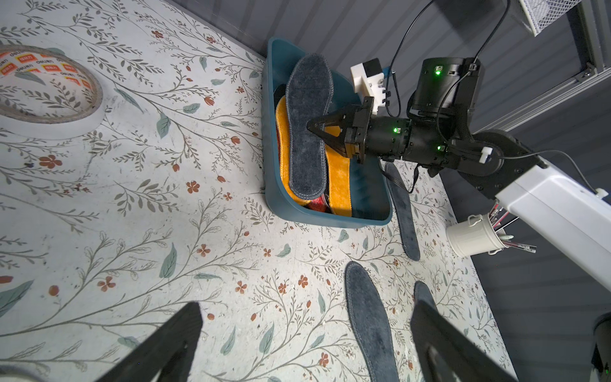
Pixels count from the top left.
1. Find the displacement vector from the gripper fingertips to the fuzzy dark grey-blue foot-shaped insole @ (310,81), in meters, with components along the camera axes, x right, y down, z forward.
(0.009, -0.228, 0.277)
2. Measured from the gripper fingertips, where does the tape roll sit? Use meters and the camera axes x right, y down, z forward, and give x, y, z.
(-0.270, -0.138, 0.134)
